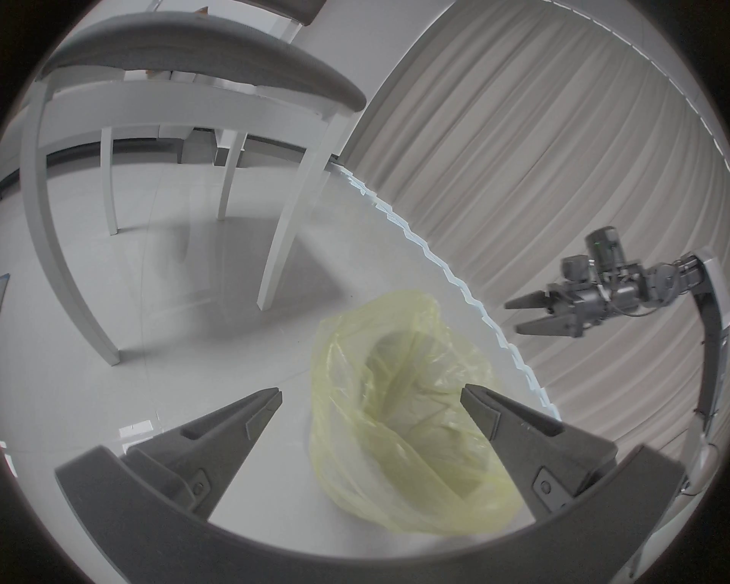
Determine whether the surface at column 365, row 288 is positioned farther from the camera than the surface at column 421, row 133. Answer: No.
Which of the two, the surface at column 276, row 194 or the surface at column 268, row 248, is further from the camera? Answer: The surface at column 276, row 194.
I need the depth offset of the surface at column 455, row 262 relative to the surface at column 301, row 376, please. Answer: Roughly 93.2 cm.
